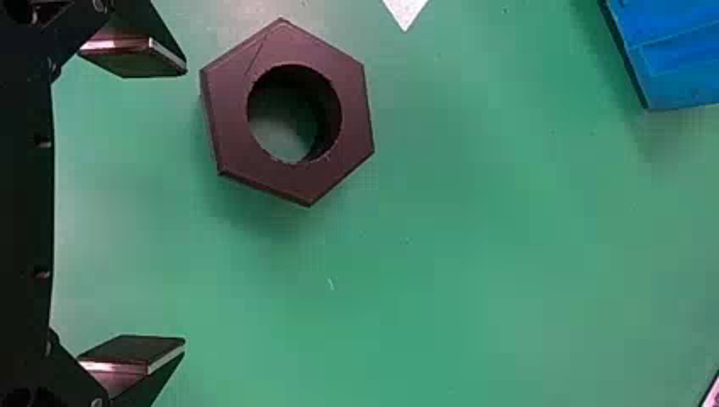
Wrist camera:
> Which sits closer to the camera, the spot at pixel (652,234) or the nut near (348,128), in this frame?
The nut near (348,128).
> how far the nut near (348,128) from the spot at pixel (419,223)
About 11.2 centimeters.
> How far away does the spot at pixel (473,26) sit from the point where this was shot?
About 29.6 centimeters.
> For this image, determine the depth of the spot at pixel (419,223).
About 28.7 centimeters.
